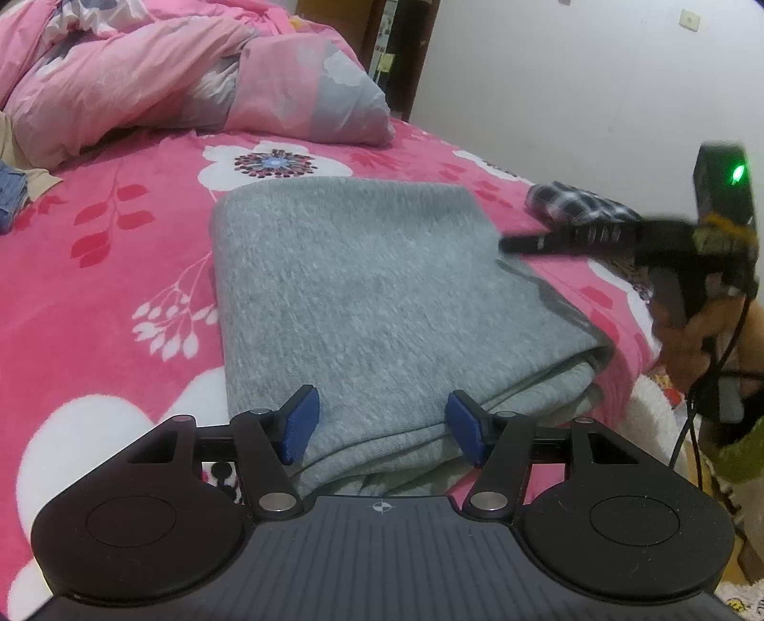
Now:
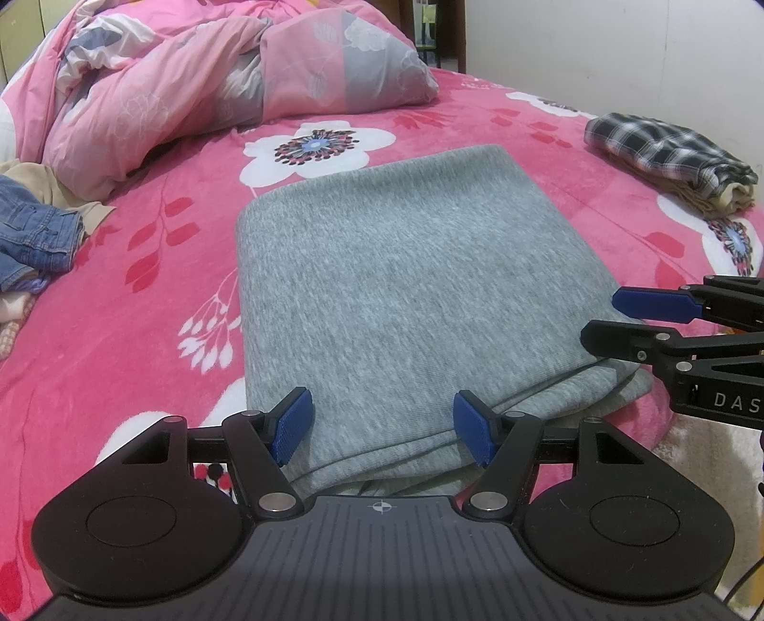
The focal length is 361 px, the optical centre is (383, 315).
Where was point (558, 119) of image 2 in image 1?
[500, 181]
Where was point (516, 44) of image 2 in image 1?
[465, 105]
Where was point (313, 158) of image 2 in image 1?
[273, 174]
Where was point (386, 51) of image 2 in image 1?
[359, 88]
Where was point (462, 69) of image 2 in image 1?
[406, 121]
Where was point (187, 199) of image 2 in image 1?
[141, 187]
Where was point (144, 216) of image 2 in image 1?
[96, 194]
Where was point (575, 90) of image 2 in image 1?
[512, 157]
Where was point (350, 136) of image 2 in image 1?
[309, 162]
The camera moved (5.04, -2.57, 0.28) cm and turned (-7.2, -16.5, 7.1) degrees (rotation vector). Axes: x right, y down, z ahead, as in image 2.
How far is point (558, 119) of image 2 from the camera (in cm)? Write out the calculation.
Same point in image 1: (500, 181)
Lens distortion: too large to triangulate
Estimated depth ≈ 56.9 cm
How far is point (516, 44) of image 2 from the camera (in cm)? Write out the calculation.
Same point in image 1: (465, 105)
Lens distortion: too large to triangulate
Estimated depth ≈ 132.2 cm
